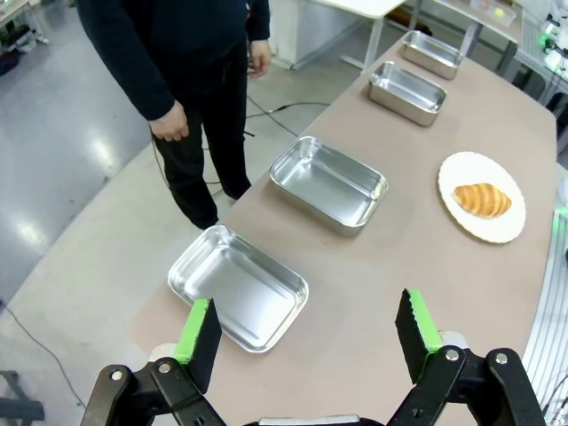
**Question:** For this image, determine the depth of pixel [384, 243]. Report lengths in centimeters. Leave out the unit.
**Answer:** 53.6

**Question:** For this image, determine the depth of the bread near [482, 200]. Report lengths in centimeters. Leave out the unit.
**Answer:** 54.5

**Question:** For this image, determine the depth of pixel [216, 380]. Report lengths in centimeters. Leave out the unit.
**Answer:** 42.1

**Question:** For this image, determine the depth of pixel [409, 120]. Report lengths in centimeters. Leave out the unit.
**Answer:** 69.4

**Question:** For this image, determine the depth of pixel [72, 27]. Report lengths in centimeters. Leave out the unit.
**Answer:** 279.2

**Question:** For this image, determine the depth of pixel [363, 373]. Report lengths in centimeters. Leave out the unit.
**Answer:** 42.8

